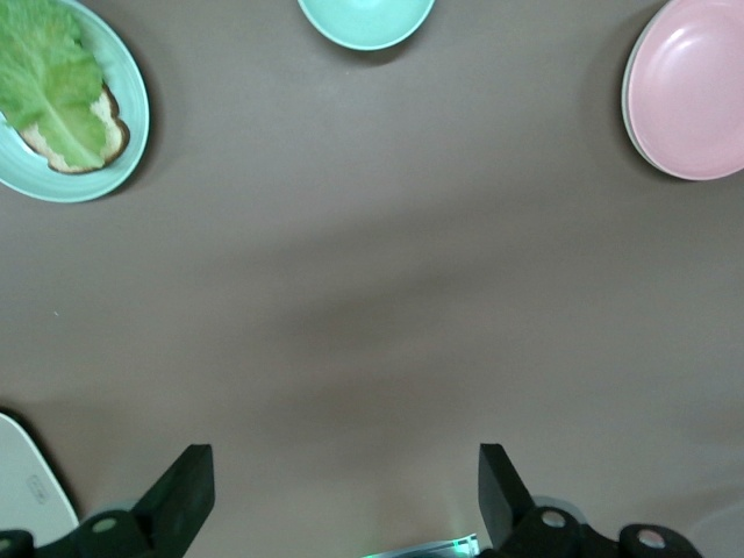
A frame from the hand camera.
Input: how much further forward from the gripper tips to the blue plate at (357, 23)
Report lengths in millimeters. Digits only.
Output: 301
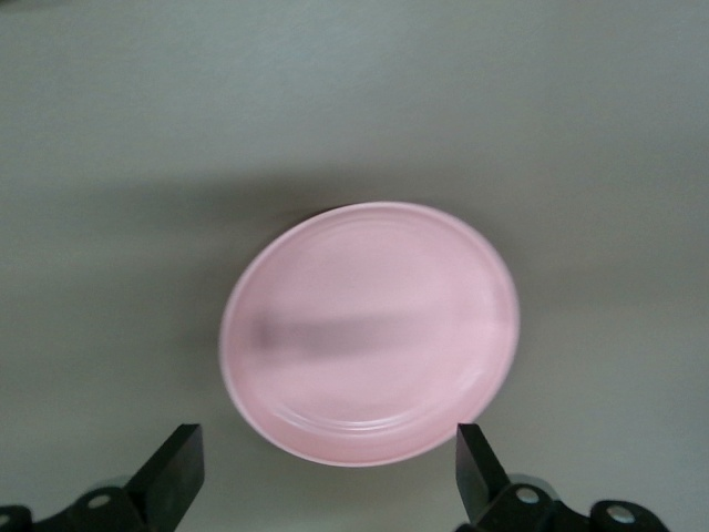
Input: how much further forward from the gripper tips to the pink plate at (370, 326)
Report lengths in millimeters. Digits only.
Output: 141
